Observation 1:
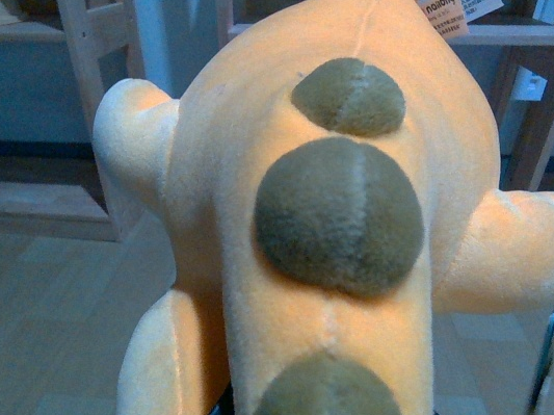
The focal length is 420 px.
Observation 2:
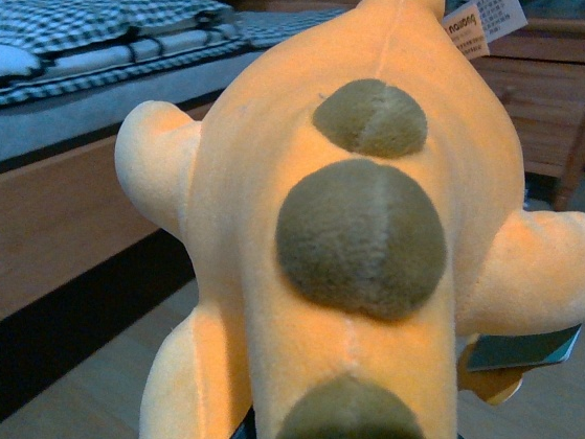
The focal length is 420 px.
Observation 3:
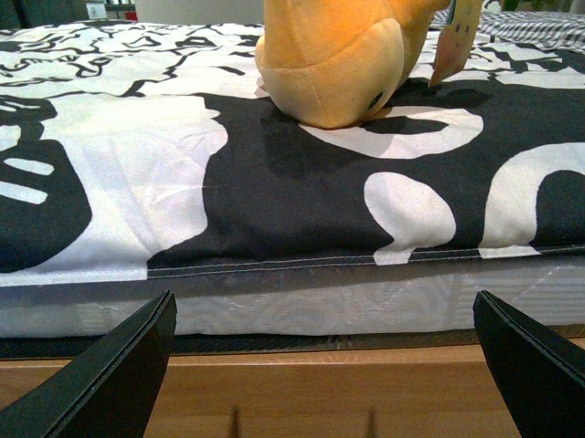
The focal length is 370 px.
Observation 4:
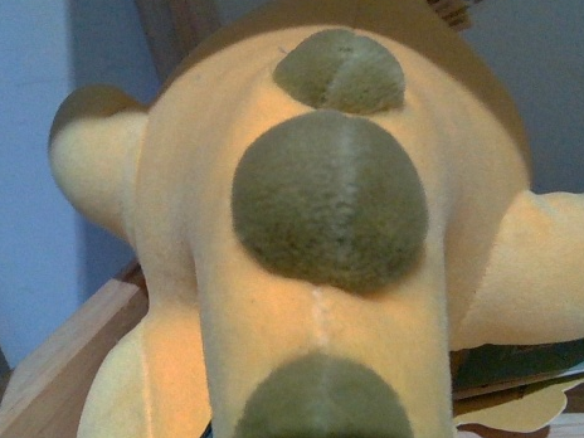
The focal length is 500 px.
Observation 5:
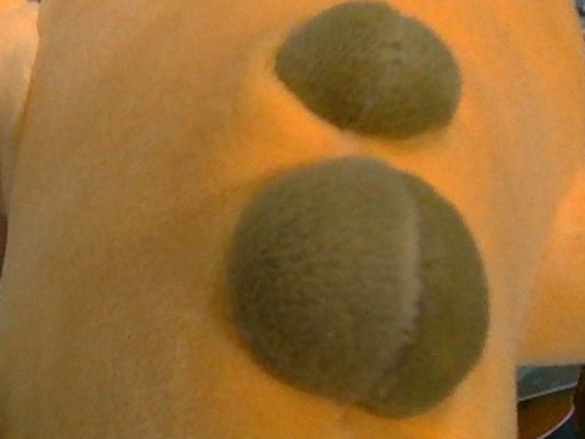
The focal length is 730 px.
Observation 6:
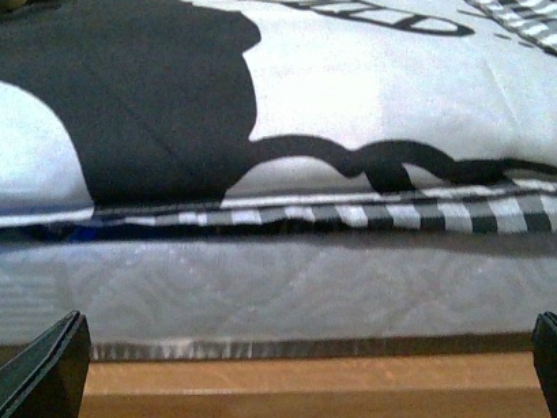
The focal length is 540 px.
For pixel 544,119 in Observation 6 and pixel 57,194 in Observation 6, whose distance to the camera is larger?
pixel 544,119 in Observation 6
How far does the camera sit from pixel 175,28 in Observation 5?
9.8 centimetres
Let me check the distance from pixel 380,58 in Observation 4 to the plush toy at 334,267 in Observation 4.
3.3 centimetres
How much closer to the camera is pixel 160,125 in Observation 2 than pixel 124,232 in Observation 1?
86.8 centimetres
